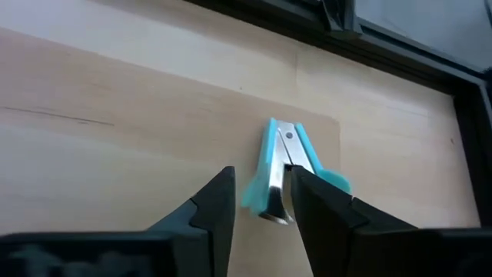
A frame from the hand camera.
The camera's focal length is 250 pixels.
remaining TCP advance to the teal staple remover (millimetres)? -> 13 mm
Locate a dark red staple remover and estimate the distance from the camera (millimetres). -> I can't answer that: there isn't a dark red staple remover in the photo.
